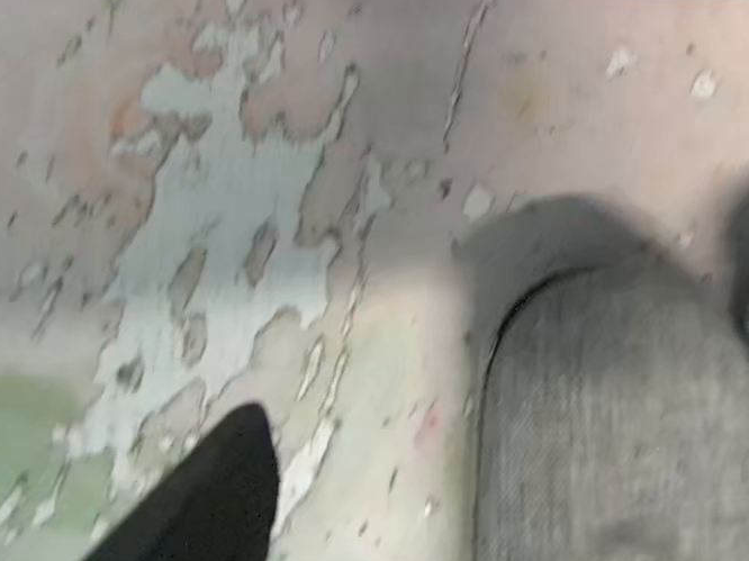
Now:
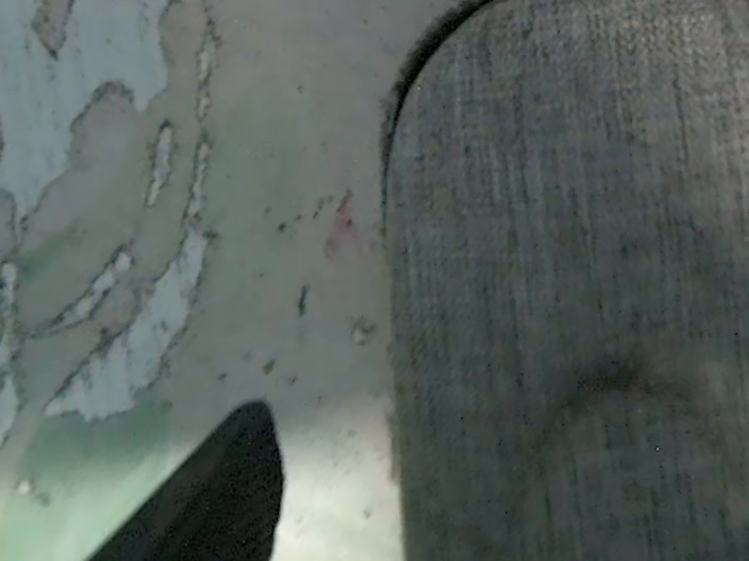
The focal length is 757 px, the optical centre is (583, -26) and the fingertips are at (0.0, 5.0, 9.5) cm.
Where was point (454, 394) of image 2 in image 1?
[526, 541]
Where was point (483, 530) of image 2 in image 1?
out of view
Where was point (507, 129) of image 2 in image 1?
[571, 365]
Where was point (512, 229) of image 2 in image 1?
[570, 431]
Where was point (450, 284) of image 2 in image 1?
[529, 466]
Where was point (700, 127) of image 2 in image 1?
[685, 373]
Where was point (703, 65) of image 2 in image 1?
[688, 334]
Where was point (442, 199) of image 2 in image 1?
[527, 408]
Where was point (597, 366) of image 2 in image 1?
[617, 526]
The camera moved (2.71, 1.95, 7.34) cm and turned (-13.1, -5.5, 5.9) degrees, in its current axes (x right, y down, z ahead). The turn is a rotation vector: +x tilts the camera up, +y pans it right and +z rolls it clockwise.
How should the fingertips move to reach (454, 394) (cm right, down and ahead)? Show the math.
Match in image 1: (526, 541)
Lens distortion: small
Without the rotation = (526, 541) rotated by (13.1, 5.5, -5.9) degrees = (645, 306)
Disparity in x = 645 − 454 = 191 px
Pixels from centre = 645 − 583 = 62 px
Depth = (focal length × move right − pixels from centre × move ahead) ÷ disparity = (757 × 2.71 − 62 × 7.34) ÷ 191 = (2051.47 − 455.08) ÷ 191 = 1596.39 ÷ 191 = 8.4 cm
Right of the camera ≈ -1.4 cm
Down from the camera ≈ 4.3 cm
Offset = (right, down, depth) − fingertips = (-1.4, 4.3, 8.4) − (0.0, 5.0, 9.5) = (-1.4, -0.7, -1.1) cm
If I closed now, would that point be between the fingertips? maybe
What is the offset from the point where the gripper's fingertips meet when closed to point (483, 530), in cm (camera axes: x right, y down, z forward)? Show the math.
Match in image 1: out of view, so can't triangulate
Estimated depth ≈ 9.0 cm
Right of the camera ≈ -1.2 cm
Down from the camera ≈ 6.1 cm
Offset = (right, down, depth) − fingertips = (-1.2, 6.1, 9.0) − (0.0, 5.0, 9.5) = (-1.2, 1.1, -0.5) cm
If I closed now, would that point be between the fingertips? yes
